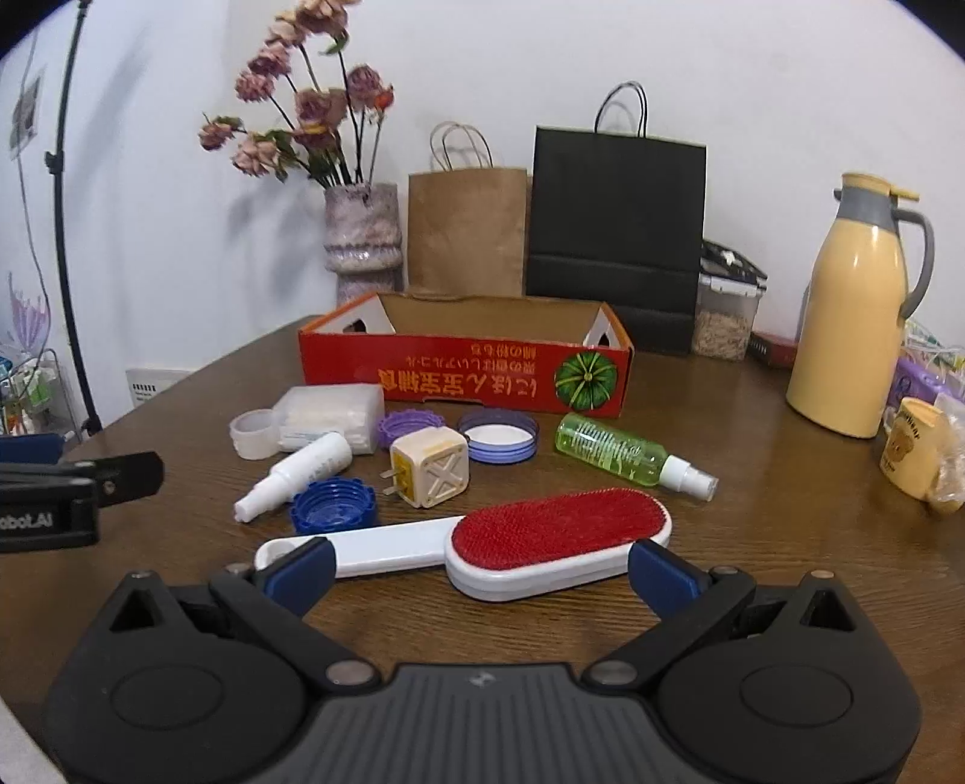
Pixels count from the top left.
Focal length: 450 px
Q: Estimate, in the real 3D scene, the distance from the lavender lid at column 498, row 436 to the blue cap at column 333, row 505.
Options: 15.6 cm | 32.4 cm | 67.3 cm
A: 15.6 cm
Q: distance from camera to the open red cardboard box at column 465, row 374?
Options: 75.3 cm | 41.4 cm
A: 41.4 cm
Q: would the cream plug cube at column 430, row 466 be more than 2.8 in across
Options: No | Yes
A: No
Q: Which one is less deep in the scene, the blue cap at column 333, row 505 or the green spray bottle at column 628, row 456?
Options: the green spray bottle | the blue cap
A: the blue cap
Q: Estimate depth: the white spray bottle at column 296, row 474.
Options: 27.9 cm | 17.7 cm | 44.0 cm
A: 27.9 cm
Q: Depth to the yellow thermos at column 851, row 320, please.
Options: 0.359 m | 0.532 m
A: 0.359 m
